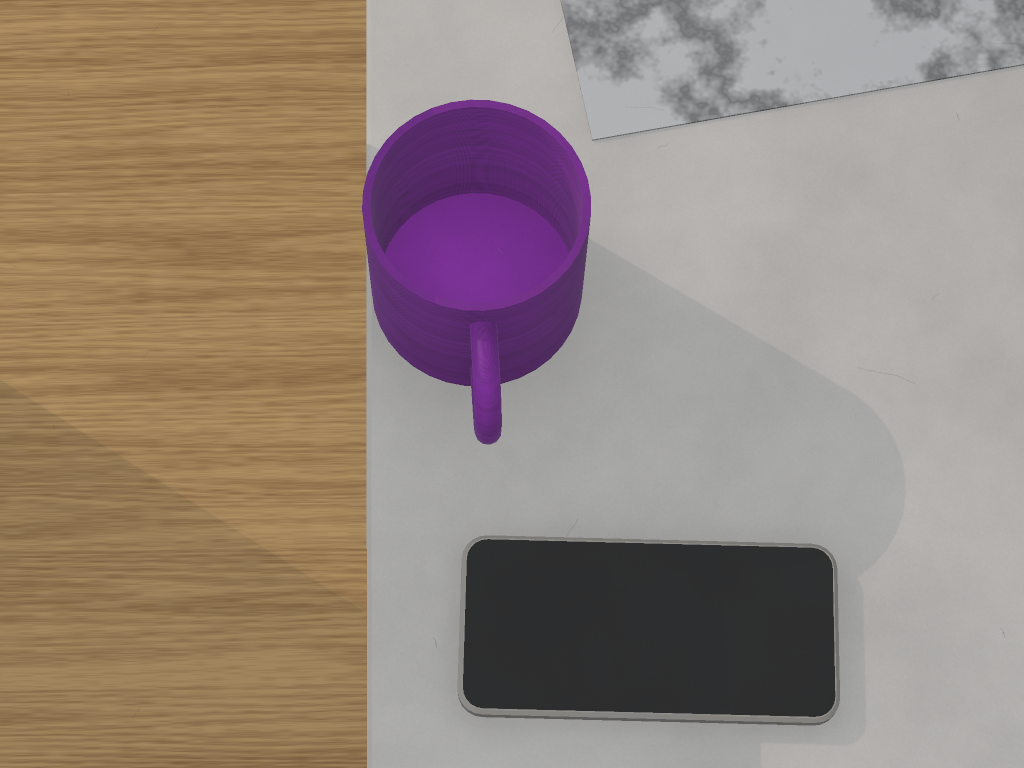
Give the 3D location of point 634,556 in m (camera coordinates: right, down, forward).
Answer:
(0.046, 0.065, 0.911)

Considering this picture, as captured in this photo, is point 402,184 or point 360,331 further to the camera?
point 360,331

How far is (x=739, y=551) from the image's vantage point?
2.994 feet

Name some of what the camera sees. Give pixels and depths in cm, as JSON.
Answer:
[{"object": "phone", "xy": [649, 630], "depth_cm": 90.2}]

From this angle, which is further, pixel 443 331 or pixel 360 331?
pixel 360 331

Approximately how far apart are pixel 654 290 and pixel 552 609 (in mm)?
138

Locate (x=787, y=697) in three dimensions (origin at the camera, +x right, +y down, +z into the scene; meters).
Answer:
(0.102, 0.116, 0.895)

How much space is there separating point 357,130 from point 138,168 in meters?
0.181

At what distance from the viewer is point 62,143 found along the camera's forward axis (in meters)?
1.973

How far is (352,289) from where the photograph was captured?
1.934 metres

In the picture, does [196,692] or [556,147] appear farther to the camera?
[196,692]

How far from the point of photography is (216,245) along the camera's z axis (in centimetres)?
194.5

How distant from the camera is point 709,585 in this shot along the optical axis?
2.979ft

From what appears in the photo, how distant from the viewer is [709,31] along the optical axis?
991 millimetres

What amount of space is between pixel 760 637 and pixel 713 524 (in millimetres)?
49

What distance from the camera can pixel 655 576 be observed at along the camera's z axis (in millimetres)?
909

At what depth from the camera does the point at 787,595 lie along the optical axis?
0.907m

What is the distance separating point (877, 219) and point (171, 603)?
999 millimetres
